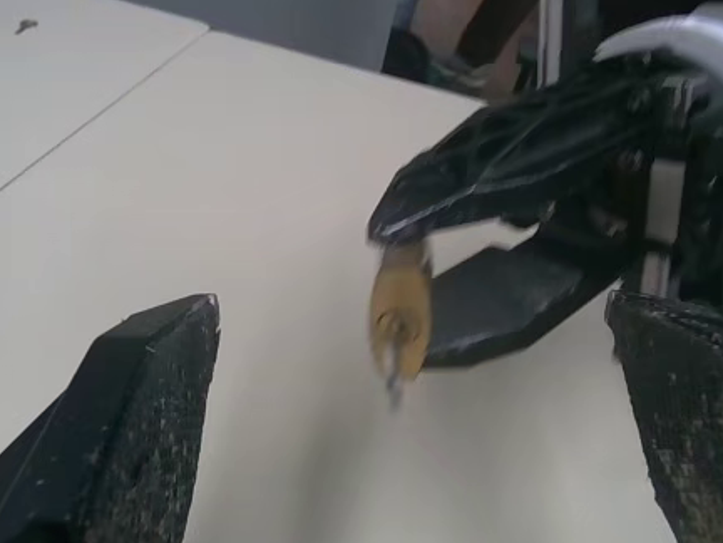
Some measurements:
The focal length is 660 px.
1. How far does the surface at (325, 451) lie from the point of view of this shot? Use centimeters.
25.3
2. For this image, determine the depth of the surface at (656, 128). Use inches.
5.5
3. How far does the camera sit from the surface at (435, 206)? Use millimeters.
112
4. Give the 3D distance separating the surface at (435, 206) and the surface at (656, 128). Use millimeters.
60
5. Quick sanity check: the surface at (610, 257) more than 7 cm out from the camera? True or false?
True
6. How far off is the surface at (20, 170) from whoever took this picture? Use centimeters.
35.3
